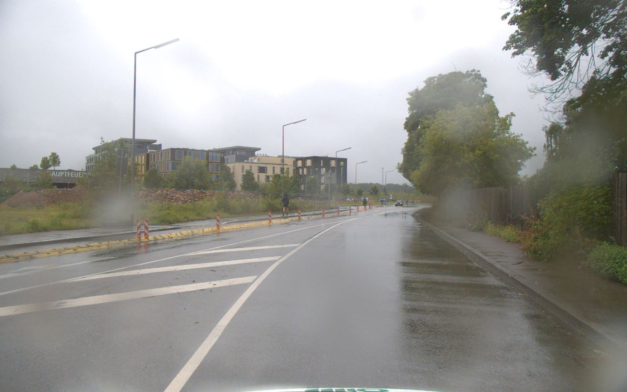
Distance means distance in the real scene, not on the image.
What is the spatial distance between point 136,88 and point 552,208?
21186 millimetres

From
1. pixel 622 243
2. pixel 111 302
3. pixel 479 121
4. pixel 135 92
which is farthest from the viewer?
pixel 479 121

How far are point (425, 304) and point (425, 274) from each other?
314 cm

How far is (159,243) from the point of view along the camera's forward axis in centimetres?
1862

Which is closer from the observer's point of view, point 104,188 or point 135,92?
point 135,92

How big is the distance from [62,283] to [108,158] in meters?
32.1

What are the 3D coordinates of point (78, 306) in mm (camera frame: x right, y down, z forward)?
(-3207, 1450, 7045)

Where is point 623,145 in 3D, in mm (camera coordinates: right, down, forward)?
(7231, -1067, 12522)

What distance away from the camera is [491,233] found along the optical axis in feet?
73.3

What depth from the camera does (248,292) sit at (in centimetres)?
849

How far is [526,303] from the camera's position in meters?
8.22

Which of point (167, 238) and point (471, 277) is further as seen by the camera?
point (167, 238)

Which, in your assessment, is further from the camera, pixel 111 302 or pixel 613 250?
pixel 613 250

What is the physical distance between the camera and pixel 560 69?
26563 millimetres

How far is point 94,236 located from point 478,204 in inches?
776

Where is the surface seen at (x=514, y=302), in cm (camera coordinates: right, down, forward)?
(304, 163, 820)

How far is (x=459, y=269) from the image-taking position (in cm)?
1188

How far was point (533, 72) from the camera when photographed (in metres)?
26.5

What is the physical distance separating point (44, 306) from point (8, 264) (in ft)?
20.3

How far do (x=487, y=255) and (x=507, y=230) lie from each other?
5.21m

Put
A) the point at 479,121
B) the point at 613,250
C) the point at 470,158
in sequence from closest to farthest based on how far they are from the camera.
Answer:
the point at 613,250 < the point at 470,158 < the point at 479,121

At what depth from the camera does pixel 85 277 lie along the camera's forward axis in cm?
943

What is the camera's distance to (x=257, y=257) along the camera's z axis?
13.2m
